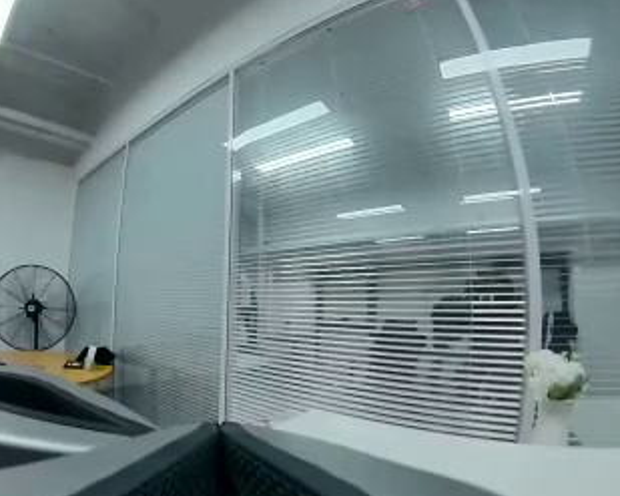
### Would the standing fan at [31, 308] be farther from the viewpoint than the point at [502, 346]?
Yes

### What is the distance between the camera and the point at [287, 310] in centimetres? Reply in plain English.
The point at [287, 310] appears at a camera distance of 110 cm.

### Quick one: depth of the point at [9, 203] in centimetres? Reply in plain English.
Measured from the camera, the point at [9, 203] is 193 cm away.

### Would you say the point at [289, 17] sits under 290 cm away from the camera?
Yes

